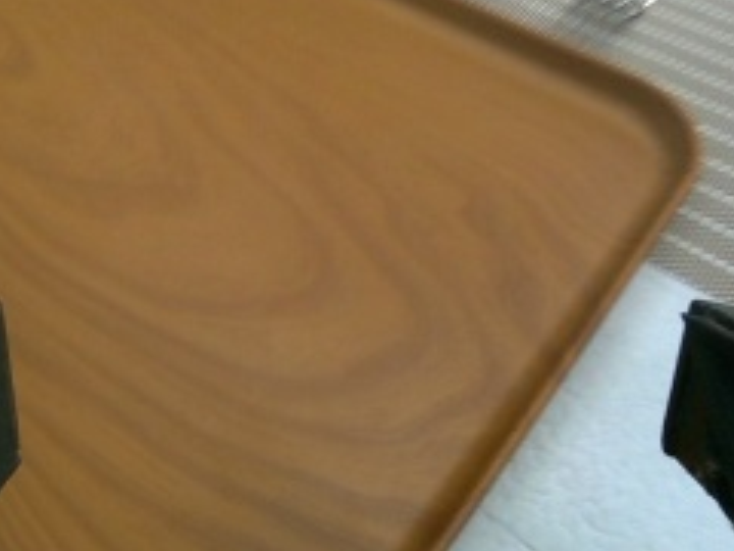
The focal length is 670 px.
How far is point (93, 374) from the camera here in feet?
0.603

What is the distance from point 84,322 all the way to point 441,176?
4.91 inches

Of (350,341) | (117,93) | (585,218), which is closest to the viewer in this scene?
(350,341)

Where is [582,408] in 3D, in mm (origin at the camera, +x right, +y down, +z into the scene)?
(59, 37, 193)

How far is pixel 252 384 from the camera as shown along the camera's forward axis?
186 millimetres

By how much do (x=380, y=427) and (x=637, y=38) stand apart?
0.190m

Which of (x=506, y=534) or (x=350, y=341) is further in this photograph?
(x=350, y=341)

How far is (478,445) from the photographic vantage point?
0.182 m

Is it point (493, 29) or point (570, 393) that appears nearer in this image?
point (570, 393)

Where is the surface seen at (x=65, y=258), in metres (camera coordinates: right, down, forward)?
(-0.097, -0.005, 0.203)

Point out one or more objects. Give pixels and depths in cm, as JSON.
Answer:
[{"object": "tray", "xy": [136, 252], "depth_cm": 20.6}]

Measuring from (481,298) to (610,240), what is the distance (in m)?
0.046

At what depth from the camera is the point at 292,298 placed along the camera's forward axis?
7.89 inches

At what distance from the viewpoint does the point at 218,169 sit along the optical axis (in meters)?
0.224

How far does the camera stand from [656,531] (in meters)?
0.177

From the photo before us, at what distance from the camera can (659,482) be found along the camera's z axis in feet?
0.604

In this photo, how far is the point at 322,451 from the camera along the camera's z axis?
178mm

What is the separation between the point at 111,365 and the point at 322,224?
0.079 m
